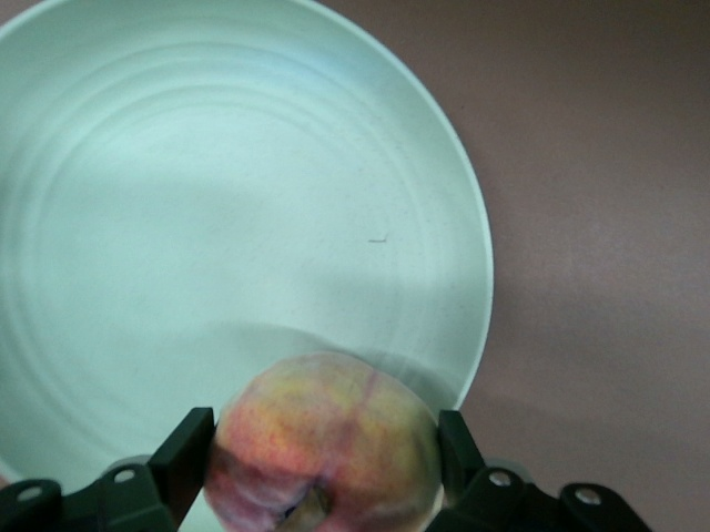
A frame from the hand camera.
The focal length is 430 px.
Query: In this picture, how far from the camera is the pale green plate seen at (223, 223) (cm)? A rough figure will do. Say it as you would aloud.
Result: Nineteen centimetres.
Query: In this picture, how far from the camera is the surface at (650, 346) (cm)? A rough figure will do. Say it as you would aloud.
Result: Nineteen centimetres.
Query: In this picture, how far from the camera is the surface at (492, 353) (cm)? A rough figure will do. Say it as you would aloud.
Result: Nineteen centimetres.
